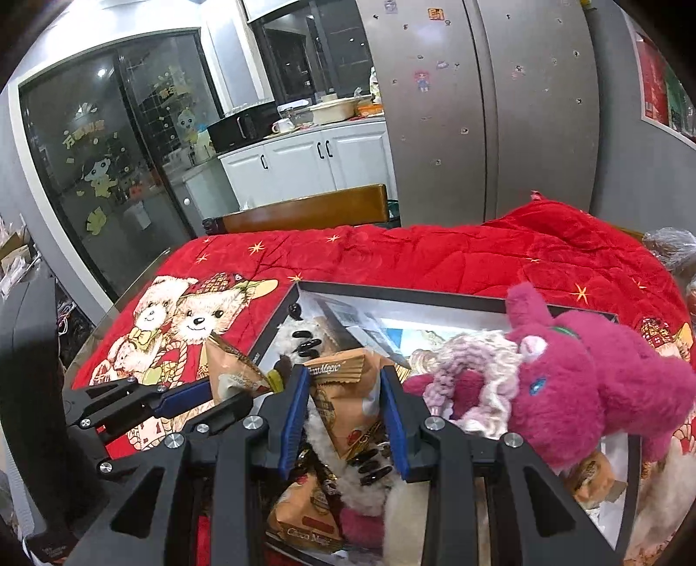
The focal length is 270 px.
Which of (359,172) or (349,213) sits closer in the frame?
(349,213)

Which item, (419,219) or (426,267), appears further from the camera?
(419,219)

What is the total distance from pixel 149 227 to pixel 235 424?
75.42 inches

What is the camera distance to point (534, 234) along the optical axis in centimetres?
27.6

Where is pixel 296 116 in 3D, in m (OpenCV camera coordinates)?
(-0.322, -1.296, 1.532)

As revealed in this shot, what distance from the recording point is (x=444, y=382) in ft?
0.38

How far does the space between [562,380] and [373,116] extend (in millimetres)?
1589

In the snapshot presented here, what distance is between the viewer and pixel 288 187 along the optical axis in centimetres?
171.7

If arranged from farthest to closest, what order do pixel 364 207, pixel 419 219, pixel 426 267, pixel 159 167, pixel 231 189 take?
pixel 231 189
pixel 159 167
pixel 419 219
pixel 364 207
pixel 426 267

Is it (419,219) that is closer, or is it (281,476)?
(281,476)

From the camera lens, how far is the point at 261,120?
1.49m

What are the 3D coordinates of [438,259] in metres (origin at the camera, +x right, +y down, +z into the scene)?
(0.112, -0.049, 0.296)

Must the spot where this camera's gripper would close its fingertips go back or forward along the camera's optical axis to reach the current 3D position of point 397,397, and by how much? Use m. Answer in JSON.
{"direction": "back", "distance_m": 0.036}

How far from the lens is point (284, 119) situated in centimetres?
147.0

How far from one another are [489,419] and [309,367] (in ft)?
0.26

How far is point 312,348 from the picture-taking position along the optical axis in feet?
0.51

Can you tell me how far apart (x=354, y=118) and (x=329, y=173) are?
1.306 ft

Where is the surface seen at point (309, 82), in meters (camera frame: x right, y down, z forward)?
(-0.246, -1.642, 1.500)

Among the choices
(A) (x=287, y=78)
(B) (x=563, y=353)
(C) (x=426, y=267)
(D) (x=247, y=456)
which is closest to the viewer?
(D) (x=247, y=456)

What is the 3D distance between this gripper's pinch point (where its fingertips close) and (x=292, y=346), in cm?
4.1

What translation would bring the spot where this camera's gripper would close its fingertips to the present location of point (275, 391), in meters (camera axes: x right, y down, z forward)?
(-0.040, 0.016, 0.017)

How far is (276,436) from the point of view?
0.07 meters

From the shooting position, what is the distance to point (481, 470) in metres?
0.06

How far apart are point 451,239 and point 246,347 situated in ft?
0.91

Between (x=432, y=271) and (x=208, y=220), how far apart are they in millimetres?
542

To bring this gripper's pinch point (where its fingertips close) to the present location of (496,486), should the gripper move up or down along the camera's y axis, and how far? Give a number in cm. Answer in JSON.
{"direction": "down", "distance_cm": 1.9}

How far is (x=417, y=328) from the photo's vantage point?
22.7cm
